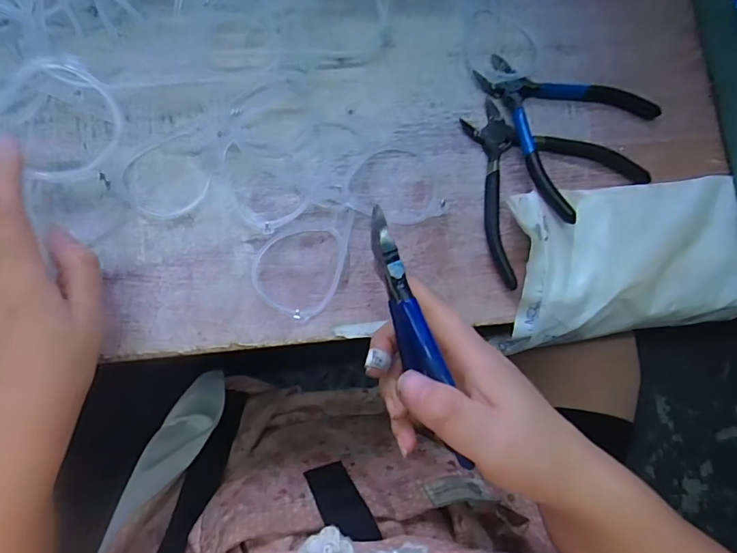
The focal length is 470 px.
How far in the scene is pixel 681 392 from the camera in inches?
41.31

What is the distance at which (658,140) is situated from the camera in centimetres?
33.1

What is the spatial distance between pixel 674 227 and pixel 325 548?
11.57 inches

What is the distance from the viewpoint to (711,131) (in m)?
0.331

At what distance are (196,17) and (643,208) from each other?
1.041 feet

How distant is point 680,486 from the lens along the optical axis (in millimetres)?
1046

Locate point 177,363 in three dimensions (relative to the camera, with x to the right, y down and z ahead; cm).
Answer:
(-30.2, 13.8, 74.7)

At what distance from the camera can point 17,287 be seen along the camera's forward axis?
217 mm

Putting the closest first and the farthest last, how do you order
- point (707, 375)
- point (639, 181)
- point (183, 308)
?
point (183, 308) < point (639, 181) < point (707, 375)

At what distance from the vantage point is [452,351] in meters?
0.225

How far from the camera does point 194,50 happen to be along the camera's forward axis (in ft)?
0.991

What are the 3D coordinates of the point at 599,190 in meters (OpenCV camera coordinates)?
(0.156, -0.058, 0.319)

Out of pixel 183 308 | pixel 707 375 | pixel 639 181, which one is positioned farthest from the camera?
pixel 707 375

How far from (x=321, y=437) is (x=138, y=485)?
0.522ft

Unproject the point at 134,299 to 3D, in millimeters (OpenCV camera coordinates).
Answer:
(-144, 14, 290)

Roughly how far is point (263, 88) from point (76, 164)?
0.129 meters

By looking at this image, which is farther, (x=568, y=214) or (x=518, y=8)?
(x=518, y=8)

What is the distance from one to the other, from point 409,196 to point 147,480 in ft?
1.051

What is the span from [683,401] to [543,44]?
102.1cm

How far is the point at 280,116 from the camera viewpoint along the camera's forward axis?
31.2cm

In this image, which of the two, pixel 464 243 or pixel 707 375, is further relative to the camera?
pixel 707 375

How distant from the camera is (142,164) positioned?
30.4cm

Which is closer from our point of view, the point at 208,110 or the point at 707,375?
the point at 208,110
